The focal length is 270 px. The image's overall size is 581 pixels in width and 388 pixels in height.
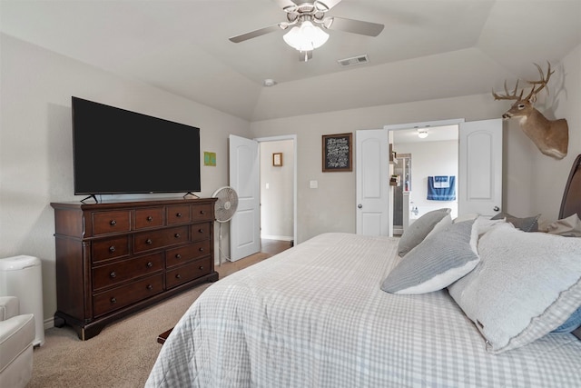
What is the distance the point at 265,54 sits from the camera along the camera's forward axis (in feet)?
9.91

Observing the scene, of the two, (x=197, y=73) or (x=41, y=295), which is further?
(x=197, y=73)

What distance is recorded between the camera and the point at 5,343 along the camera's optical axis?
1.30m

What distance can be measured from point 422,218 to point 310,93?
261 centimetres

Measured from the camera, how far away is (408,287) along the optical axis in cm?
117

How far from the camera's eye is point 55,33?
2178 mm

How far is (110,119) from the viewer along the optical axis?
2438 millimetres

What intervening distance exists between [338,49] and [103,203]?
2.71 meters

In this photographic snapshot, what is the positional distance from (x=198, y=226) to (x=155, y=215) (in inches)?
22.9

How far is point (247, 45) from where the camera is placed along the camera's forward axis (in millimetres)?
2854

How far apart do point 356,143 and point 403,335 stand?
343cm

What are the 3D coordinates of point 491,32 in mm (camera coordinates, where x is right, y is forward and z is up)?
(1838, 2482, 1477)

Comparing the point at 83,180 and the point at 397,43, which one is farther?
the point at 397,43

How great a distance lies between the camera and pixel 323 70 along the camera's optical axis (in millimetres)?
3426

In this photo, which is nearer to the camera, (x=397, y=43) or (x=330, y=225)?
(x=397, y=43)

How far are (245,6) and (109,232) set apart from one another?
7.07 feet

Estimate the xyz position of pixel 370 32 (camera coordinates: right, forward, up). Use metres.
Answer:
(0.57, 1.92, 1.15)

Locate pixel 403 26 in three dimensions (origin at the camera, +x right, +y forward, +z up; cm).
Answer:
(104, 250, 154)

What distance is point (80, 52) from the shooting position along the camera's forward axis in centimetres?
240

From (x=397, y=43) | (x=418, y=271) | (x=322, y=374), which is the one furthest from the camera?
(x=397, y=43)

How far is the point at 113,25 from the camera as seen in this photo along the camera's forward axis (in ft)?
7.53

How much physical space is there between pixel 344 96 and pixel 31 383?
4112 millimetres

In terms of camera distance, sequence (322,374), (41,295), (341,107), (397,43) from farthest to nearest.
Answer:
1. (341,107)
2. (397,43)
3. (41,295)
4. (322,374)
